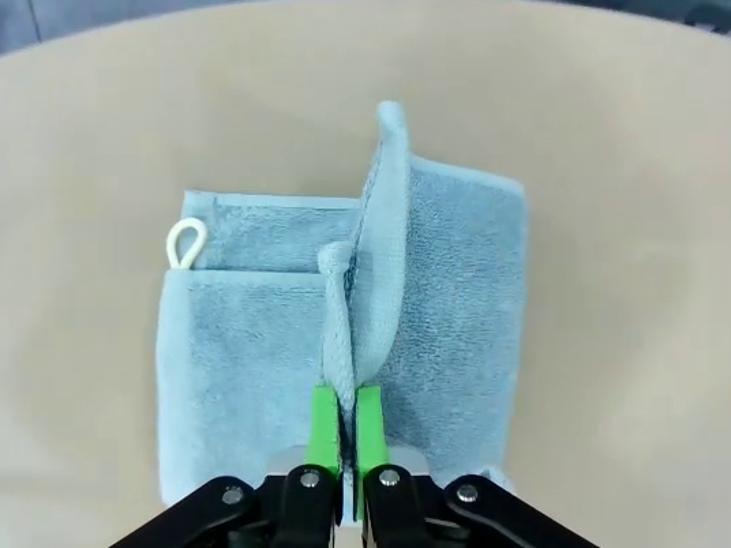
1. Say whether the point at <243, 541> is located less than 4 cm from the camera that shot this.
No.
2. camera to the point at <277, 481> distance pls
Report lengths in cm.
10.0
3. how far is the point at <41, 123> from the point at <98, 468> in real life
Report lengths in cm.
23.5
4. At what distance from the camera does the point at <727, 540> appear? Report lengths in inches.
10.9
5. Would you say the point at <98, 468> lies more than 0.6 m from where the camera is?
No.
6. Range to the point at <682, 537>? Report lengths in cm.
27.8
